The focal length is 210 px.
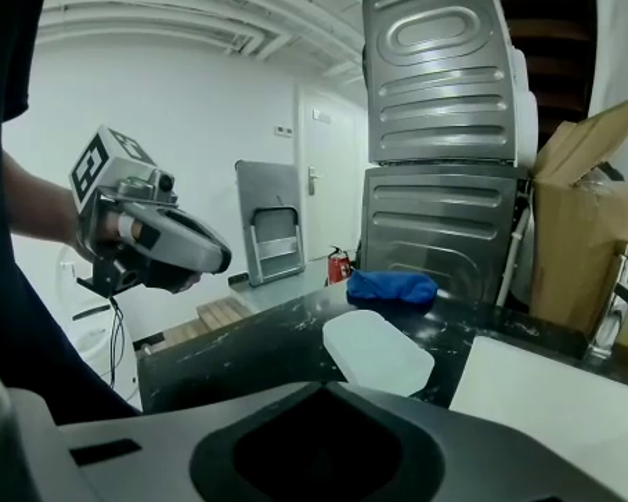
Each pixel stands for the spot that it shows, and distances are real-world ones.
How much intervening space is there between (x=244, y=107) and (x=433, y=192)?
6.792 feet

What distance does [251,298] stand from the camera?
1754 mm

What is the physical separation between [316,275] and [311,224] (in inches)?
29.92

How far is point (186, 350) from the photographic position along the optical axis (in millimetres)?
226

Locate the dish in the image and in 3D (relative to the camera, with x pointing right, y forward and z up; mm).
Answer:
(378, 350), at (64, 187, -99)

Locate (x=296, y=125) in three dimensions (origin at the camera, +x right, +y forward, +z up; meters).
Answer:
(-0.212, 2.299, 1.466)

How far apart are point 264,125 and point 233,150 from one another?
461 millimetres

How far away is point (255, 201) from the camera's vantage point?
187.9 cm

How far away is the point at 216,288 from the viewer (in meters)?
1.91

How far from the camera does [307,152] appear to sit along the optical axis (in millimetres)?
2472

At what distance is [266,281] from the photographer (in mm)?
2002

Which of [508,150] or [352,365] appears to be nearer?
[352,365]

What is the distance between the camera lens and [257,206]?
1904mm

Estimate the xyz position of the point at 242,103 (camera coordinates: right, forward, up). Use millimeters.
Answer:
(-708, 1848, 1468)

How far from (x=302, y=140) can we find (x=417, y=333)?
2566 millimetres

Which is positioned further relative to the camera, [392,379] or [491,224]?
[491,224]

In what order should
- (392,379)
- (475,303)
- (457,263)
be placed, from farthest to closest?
(457,263) → (475,303) → (392,379)

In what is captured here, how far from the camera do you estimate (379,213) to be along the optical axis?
751 millimetres

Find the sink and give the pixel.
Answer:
[578,398]
